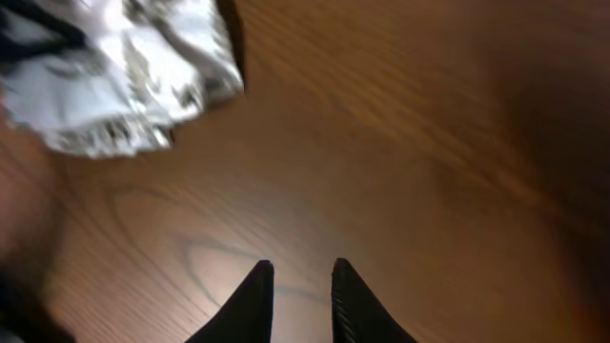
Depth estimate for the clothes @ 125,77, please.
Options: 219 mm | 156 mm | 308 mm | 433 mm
308 mm
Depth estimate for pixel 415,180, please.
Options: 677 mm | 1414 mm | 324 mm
324 mm
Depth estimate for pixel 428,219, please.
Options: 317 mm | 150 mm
317 mm
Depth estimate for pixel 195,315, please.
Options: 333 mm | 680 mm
333 mm
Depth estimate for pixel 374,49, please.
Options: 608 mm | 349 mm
349 mm
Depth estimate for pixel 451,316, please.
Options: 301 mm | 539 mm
301 mm
